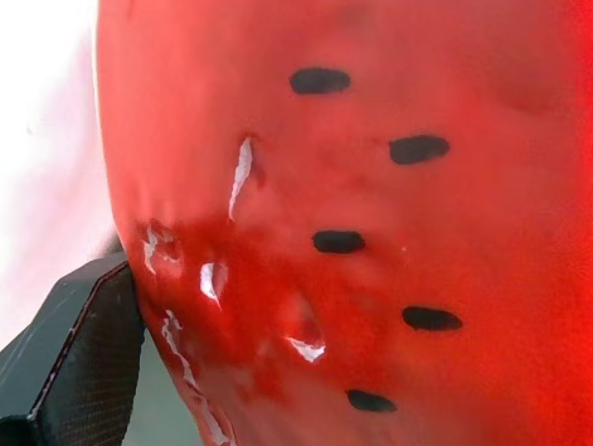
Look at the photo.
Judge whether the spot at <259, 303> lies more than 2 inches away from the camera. yep
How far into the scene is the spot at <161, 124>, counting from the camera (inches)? roughly 2.8 inches
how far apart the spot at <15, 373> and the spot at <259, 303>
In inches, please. roughly 1.3 inches
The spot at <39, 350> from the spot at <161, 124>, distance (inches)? roughly 1.4 inches
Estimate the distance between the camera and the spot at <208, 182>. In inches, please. roughly 2.6 inches
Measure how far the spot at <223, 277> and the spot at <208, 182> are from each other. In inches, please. roughly 0.5 inches
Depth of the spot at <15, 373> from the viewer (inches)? roughly 2.4 inches
